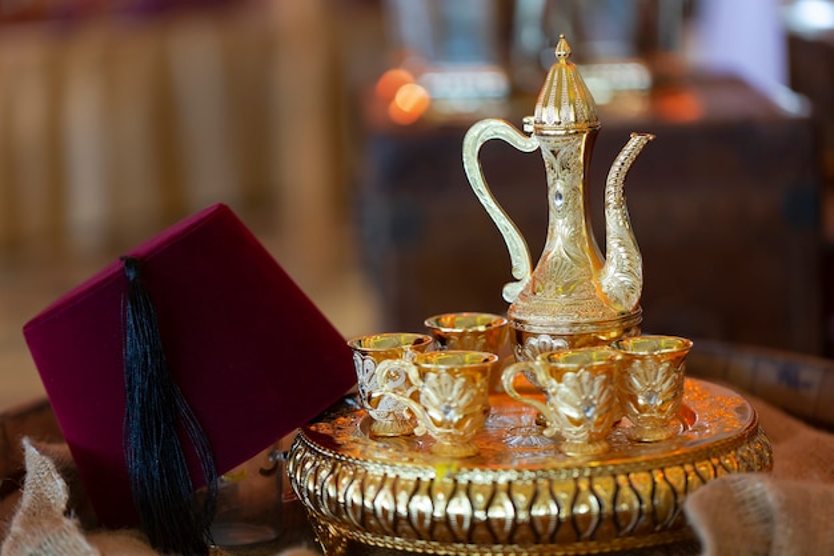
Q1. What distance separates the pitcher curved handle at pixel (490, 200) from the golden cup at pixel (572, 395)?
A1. 20 centimeters.

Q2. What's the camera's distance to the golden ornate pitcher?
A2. 122 centimeters.

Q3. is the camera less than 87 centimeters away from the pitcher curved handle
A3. No.

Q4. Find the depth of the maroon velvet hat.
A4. 121 centimeters.

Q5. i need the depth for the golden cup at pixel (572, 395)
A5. 111 centimeters.

